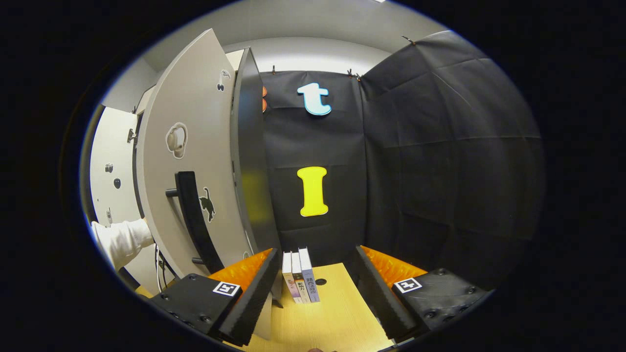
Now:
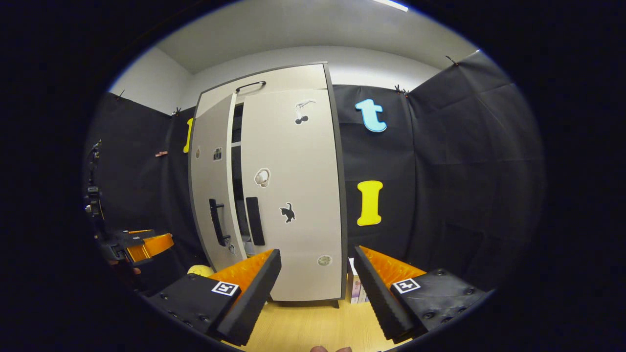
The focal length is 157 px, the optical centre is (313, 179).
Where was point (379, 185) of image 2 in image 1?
[323, 171]
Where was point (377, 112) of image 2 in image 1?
[322, 95]
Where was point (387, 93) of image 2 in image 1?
[337, 77]
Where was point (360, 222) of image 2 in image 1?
[303, 212]
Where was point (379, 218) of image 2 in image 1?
[325, 208]
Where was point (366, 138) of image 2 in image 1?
[308, 122]
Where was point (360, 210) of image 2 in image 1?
[302, 200]
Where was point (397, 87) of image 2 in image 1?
[349, 71]
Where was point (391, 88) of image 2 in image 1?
[342, 72]
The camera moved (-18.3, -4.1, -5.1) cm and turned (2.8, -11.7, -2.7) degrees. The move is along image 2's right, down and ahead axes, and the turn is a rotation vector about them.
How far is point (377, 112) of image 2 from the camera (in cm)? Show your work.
Same point in image 1: (322, 95)
Lens distortion: too large to triangulate
Depth ≈ 97.2 cm
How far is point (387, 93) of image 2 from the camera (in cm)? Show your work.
Same point in image 1: (337, 77)
Lens distortion: too large to triangulate
Depth ≈ 100.0 cm
